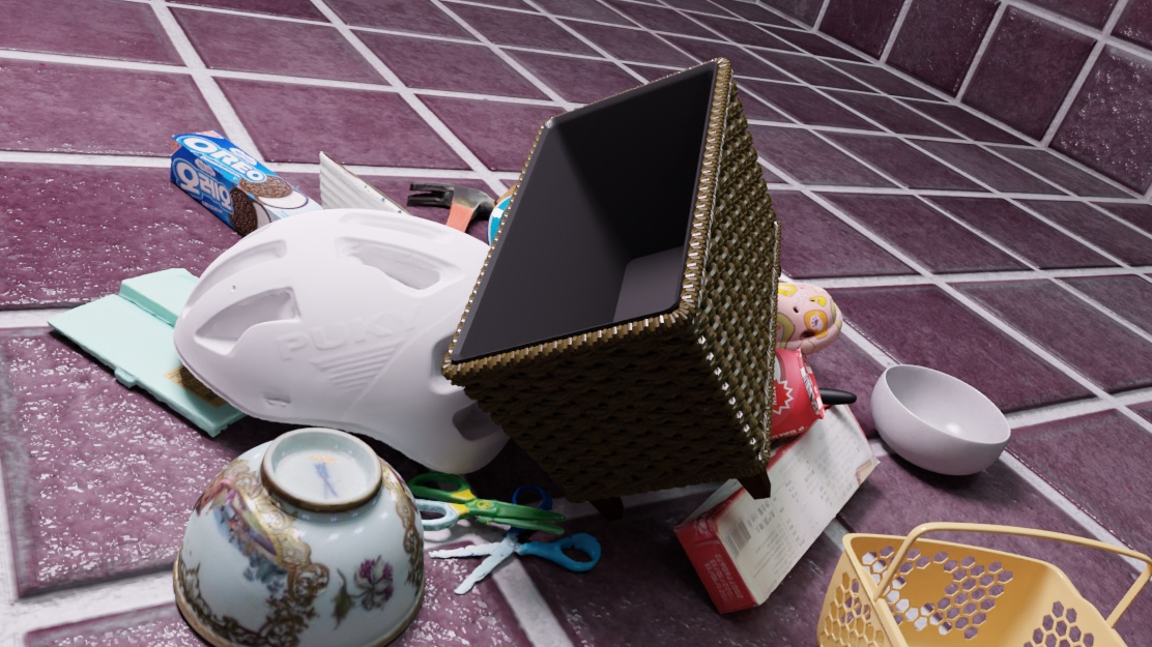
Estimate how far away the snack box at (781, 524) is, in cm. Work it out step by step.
Edges: (701, 580), (862, 431)
Real size parallel to the image plane ≈ 18.4 cm
Size in the image = √((862 - 701)² + (580 - 431)²) = 219 px
Focal length ≈ 950 px
Distance = focal length · real size / size in the image = 950 · 18.4 / 219 = 79.8 cm
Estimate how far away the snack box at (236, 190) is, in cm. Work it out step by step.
Edges: (173, 136), (286, 217)
Real size parallel to the image plane ≈ 14.5 cm
Size in the image = √((286 - 173)² + (217 - 136)²) = 139 px
Distance = focal length · real size / size in the image = 950 · 14.5 / 139 = 99.1 cm
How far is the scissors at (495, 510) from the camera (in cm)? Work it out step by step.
Edges: (419, 510), (560, 514)
Real size parallel to the image plane ≈ 10.3 cm
Size in the image = √((560 - 419)² + (514 - 510)²) = 141 px
Distance = focal length · real size / size in the image = 950 · 10.3 / 141 = 69.4 cm
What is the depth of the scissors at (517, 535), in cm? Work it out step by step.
Edges: (430, 556), (601, 548)
Real size parallel to the image plane ≈ 12.6 cm
Size in the image = √((601 - 430)² + (556 - 548)²) = 171 px
Distance = focal length · real size / size in the image = 950 · 12.6 / 171 = 70.0 cm
